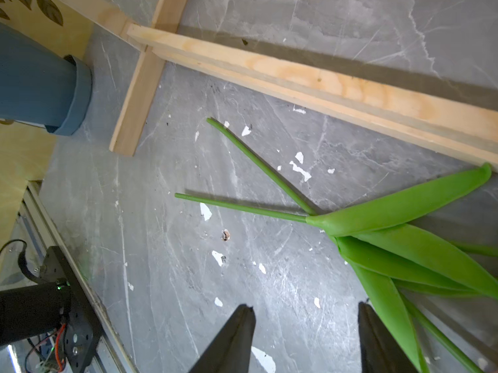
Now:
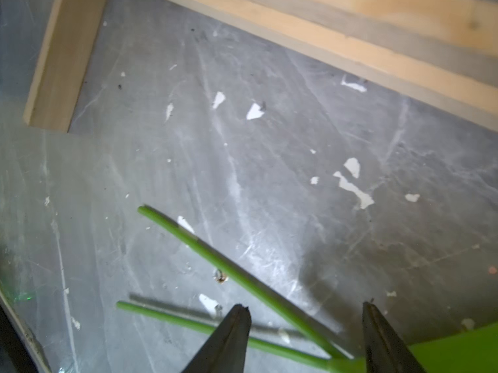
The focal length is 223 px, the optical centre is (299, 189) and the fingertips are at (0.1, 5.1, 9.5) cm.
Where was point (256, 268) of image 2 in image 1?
[246, 227]
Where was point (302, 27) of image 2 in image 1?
[262, 83]
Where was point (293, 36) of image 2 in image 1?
[262, 87]
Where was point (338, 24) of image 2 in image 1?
[274, 81]
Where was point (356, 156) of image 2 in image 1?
[301, 151]
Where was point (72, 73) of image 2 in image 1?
[139, 118]
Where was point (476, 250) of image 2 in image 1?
[365, 197]
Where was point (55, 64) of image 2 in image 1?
[130, 113]
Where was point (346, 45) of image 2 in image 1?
[283, 90]
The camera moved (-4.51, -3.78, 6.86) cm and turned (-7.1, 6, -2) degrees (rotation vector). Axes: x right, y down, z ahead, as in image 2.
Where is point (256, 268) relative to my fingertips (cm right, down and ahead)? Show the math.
Match in image 1: (246, 227)
Lens distortion: small
Corrected for the turn = (246, 227) rotated by (7.1, -6, 2) degrees = (221, 197)
Disparity in y = 197 − 268 = -71 px
Pixels from centre = 197 − 189 = 8 px
Depth = (focal length × move down − pixels from centre × move ahead) ÷ disparity = (223 × (-3.78) − 8 × 6.86) ÷ (-71) = (-842.94 − 54.88) ÷ (-71) = -897.82 ÷ (-71) = 12.6 cm
Right of the camera ≈ -2.4 cm
Down from the camera ≈ 4.2 cm
From the fingertips = (right, down, depth) − fingertips = (-2.4, 4.2, 12.6) − (0.1, 5.1, 9.5) = (-2.5, -0.9, 3.1) cm
Would closing now pinch that exact spot? no
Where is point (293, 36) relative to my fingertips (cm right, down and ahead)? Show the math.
Match in image 1: (262, 87)
Lens distortion: small
Corrected for the turn = (262, 87) rotated by (7.1, -6, 2) degrees = (238, 47)
Disparity in x = 238 − 293 = -55 px
Pixels from centre = 238 − 299 = -61 px
Depth = (focal length × move right − pixels from centre × move ahead) ÷ disparity = (223 × (-4.51) − (-61) × 6.86) ÷ (-55) = (-1005.73 − (-418.46)) ÷ (-55) = -587.27 ÷ (-55) = 10.7 cm
Right of the camera ≈ -0.3 cm
Down from the camera ≈ -6.8 cm
From the fingertips = (right, down, depth) − fingertips = (-0.3, -6.8, 10.7) − (0.1, 5.1, 9.5) = (-0.4, -11.9, 1.2) cm
Would closing now pinch that exact spot? no
